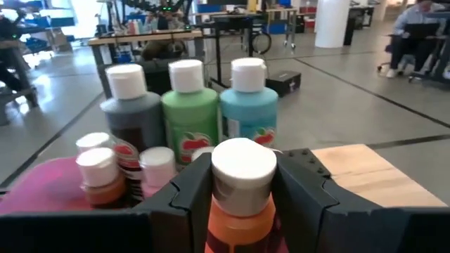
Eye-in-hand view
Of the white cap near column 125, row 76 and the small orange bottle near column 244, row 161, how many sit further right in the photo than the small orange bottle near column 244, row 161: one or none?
None.

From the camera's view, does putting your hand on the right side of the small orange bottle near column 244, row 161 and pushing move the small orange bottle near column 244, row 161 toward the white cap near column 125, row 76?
Yes.

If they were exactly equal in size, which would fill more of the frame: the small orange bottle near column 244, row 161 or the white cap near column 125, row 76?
The small orange bottle.

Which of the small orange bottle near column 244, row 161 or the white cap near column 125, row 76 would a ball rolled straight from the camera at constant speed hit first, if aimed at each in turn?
The small orange bottle.

